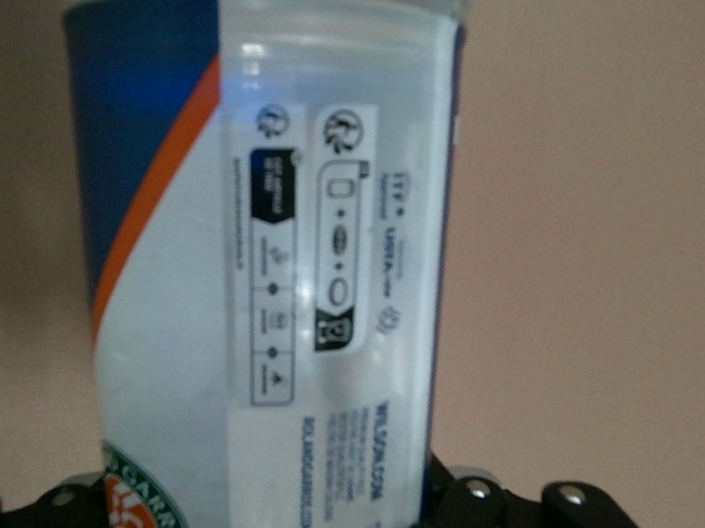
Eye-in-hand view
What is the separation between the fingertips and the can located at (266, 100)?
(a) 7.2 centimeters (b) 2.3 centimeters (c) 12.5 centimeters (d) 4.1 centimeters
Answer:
c
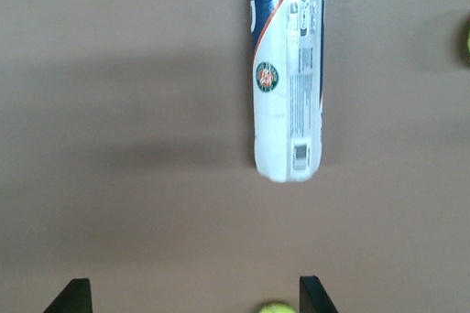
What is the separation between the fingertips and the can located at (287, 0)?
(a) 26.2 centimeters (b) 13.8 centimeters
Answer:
a
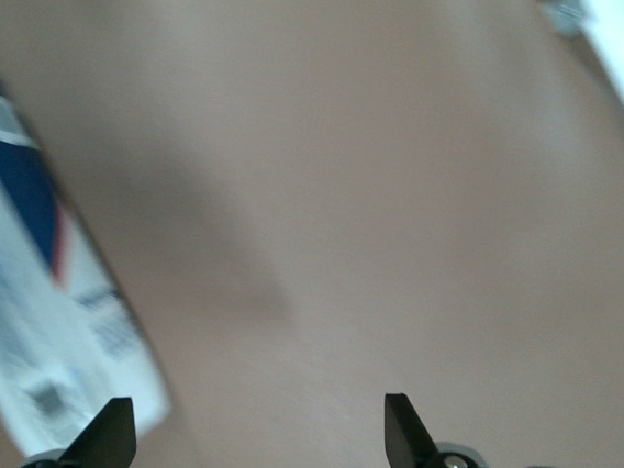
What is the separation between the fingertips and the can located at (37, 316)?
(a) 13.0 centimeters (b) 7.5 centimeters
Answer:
a
